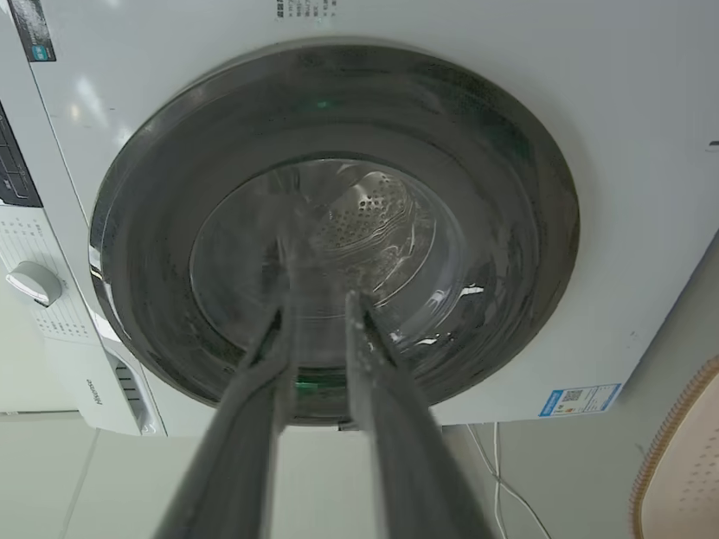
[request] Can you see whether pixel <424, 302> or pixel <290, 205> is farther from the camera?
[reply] pixel <424, 302>
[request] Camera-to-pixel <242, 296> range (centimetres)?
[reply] 48.9
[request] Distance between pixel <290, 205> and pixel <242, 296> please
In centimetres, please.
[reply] 12.5
